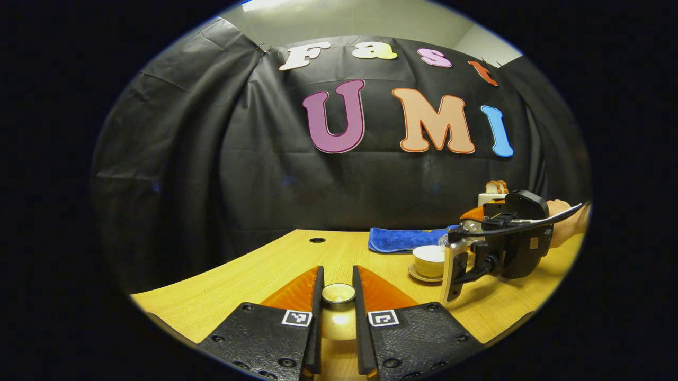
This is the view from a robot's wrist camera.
Depth to pixel (257, 135), please.
61.7 centimeters
Tell me how far into the scene pixel (203, 134) sits, measured from the camera.
44.1 centimeters
Determine the distance from pixel (243, 279) to pixel (246, 170).
48.7 centimeters
